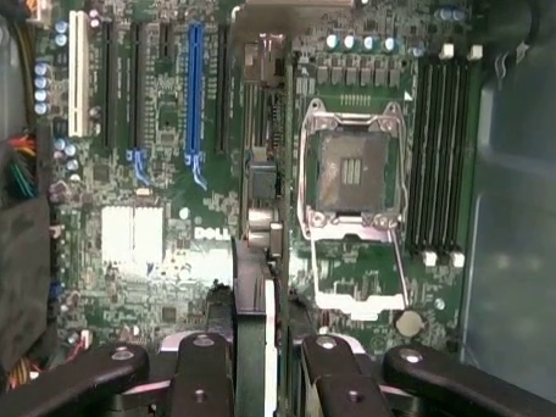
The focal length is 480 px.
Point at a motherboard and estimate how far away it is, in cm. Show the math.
Pixel: (187, 128)
Opposite edges: (55, 145), (473, 145)
Span in the image = 473 − 55 = 418 px
Physical span ≈ 30.4 cm
Distance = focal length × physical span / span in the image = 480 × 30.4 / 418 = 34.9 cm
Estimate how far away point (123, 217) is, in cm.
34.8
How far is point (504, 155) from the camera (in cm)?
31.8
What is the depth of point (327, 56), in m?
0.344
